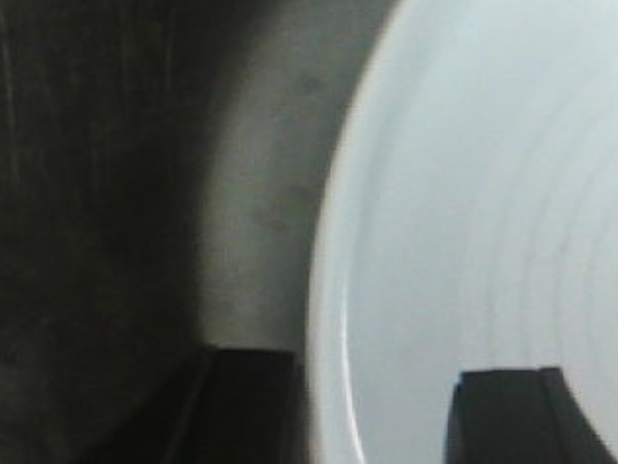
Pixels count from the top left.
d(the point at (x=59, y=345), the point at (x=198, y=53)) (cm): 5.1
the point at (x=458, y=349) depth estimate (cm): 17.7
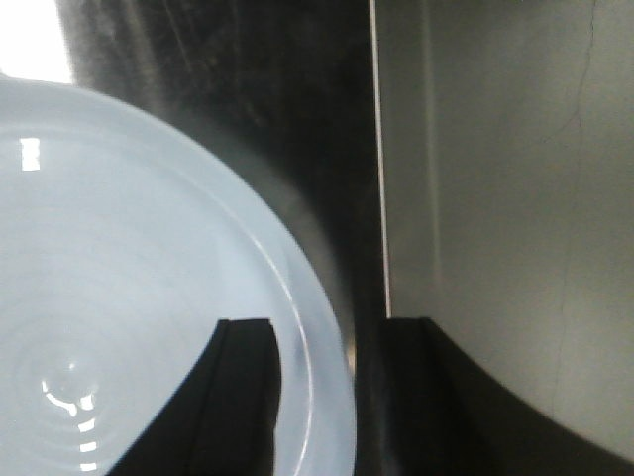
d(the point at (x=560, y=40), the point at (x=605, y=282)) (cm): 41.3
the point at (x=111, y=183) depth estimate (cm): 14.6
